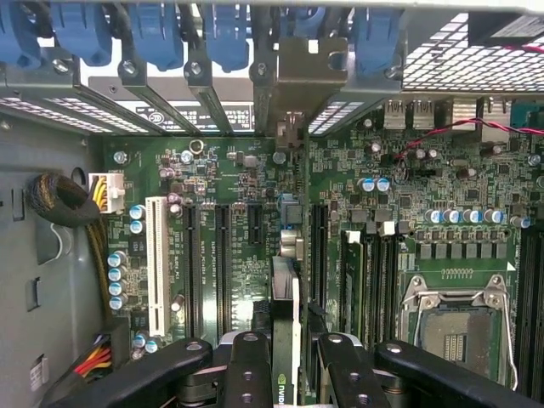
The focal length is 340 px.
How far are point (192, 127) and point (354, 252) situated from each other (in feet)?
0.41

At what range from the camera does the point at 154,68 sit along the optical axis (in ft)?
0.33

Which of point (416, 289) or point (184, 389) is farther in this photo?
point (416, 289)

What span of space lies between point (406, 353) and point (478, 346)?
0.17 m

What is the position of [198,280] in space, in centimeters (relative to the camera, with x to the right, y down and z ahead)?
(-4.7, 4.6, 21.5)

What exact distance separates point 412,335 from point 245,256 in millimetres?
125

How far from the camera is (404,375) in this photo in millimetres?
91

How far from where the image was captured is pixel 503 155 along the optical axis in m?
0.22

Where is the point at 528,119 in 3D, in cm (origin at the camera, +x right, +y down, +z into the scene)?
(16.6, -5.7, 21.4)

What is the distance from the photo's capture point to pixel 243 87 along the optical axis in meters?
0.11

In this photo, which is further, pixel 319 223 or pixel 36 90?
pixel 319 223

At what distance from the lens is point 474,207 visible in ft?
0.73

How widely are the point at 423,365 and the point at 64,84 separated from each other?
132 mm

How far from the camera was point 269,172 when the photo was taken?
0.704ft

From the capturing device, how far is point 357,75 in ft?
0.34

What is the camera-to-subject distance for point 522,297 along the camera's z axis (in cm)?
22.6

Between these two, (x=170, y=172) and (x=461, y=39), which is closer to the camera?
(x=461, y=39)

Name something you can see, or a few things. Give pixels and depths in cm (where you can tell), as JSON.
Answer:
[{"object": "green motherboard", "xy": [237, 169], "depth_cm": 21.4}, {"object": "CPU socket", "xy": [454, 322], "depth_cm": 22.5}, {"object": "gpu", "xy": [285, 289]}]
